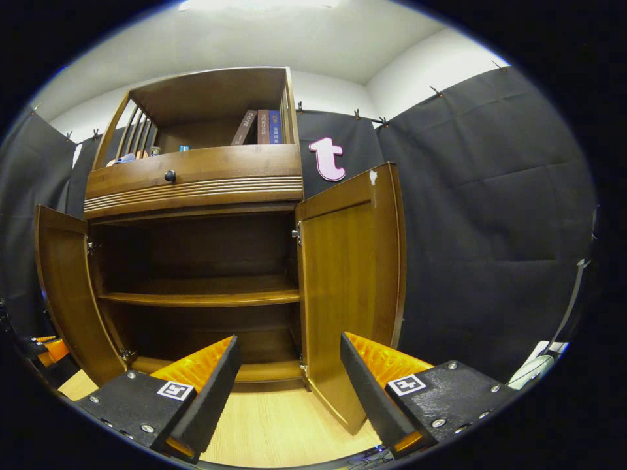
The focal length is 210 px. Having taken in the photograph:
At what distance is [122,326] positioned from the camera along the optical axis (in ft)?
1.19

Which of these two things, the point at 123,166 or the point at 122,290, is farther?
the point at 122,290

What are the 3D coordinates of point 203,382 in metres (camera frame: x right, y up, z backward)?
(-0.054, -0.089, -0.072)

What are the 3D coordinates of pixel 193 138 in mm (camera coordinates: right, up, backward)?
(-537, 523, -756)

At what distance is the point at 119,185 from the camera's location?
314 mm

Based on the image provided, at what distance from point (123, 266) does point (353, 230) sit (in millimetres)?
685

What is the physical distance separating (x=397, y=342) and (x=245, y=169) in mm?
440

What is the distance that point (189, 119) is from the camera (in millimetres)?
713

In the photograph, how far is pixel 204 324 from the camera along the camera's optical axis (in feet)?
2.35

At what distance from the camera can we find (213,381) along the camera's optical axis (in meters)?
0.07

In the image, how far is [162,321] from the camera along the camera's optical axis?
0.64 m

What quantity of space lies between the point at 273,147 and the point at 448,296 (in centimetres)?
104.1

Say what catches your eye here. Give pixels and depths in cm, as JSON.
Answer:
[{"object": "wooden shoe cabinet", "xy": [193, 183], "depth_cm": 37.8}]

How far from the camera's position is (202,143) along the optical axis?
0.77m

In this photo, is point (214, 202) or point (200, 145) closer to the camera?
point (214, 202)

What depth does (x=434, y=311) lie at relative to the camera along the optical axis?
0.91 m

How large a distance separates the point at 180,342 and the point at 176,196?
0.61 meters

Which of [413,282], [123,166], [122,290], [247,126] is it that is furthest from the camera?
[413,282]
